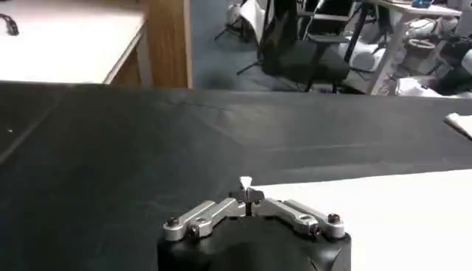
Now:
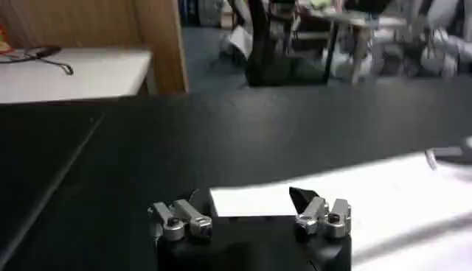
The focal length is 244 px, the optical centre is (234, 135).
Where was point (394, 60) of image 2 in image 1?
[415, 54]
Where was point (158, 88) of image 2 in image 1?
[152, 63]
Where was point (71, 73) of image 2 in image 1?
[14, 32]
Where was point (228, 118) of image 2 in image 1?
[265, 155]
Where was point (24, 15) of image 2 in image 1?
out of view
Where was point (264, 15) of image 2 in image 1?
out of view
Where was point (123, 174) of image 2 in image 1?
out of view
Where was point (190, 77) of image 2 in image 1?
[192, 49]
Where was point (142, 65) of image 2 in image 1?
[130, 31]
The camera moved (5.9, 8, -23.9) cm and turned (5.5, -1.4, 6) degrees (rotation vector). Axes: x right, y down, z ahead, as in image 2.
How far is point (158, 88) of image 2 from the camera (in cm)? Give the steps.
Same point in image 1: (152, 63)
Lens distortion: small
Without the rotation = (152, 63) rotated by (-5.5, 1.4, -6) degrees = (155, 97)
Parallax in y = 97 - 88 = 9 px, too small to triangulate
Depth by eye ≈ 123.3 cm
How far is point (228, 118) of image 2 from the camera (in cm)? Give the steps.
Same point in image 1: (265, 155)
Lens distortion: small
Without the rotation = (265, 155) rotated by (-5.5, 1.4, -6) degrees = (275, 175)
Parallax in y = 175 - 118 = 57 px
Pixels from centre = 175 - 135 = 40 px
Depth = (focal length × move down - pixels from centre × move ahead) / parallax = (244 × 8 - 40 × (-23.9)) / 57 = (1952 - (-956)) / 57 = 2908 / 57 = 51.0 cm
